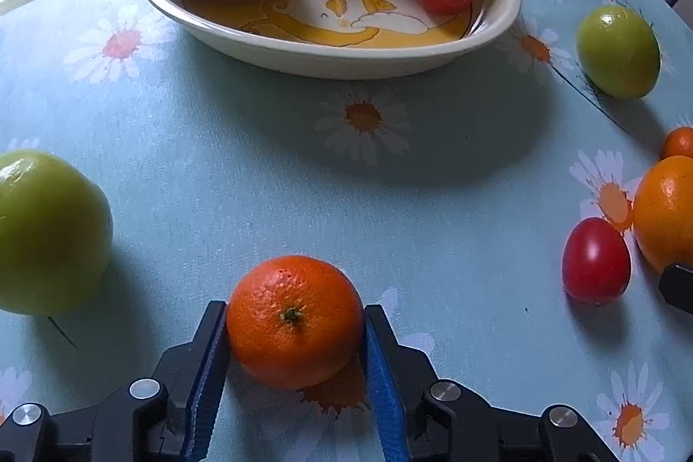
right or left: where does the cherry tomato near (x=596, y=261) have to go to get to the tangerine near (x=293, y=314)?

left

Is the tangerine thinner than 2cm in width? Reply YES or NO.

NO

